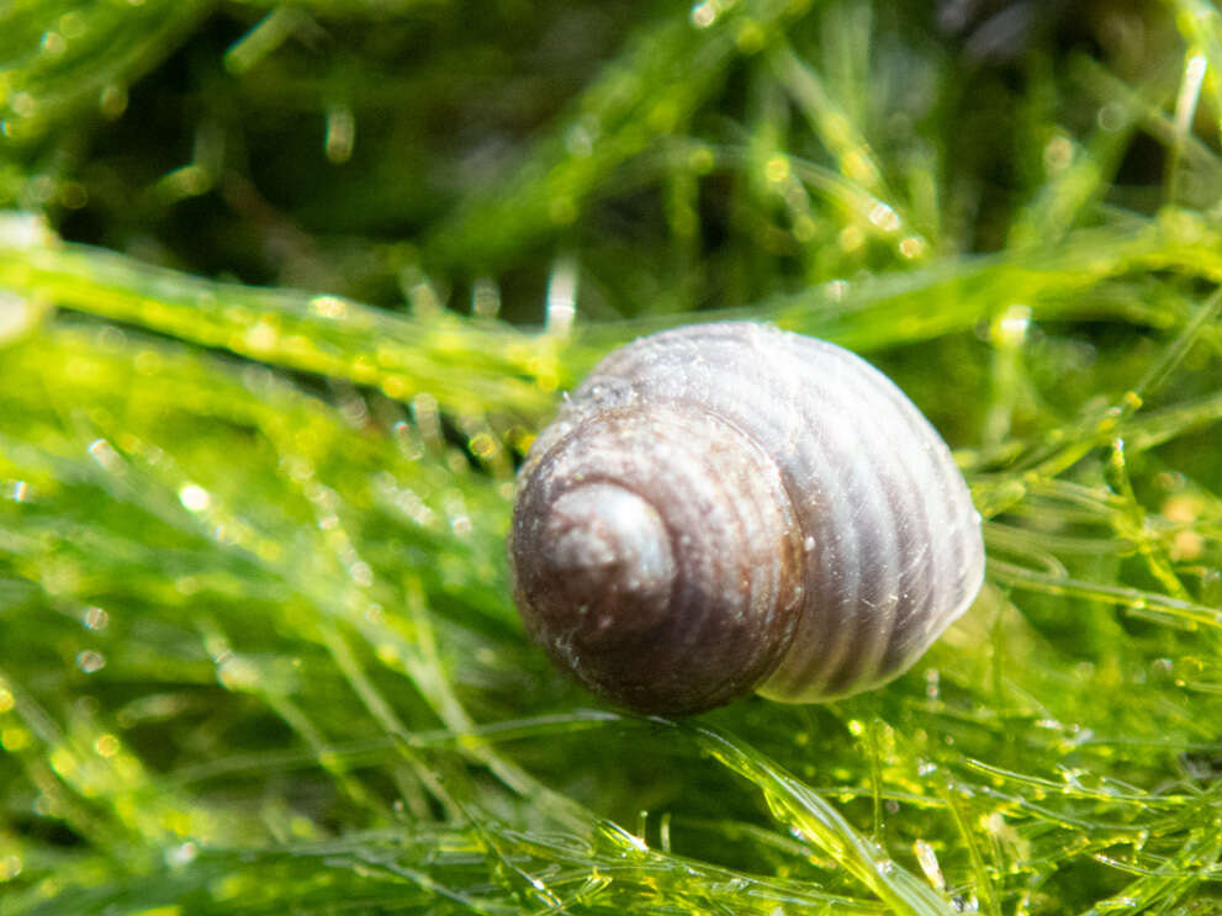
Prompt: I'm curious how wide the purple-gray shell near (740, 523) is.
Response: 10 millimetres.

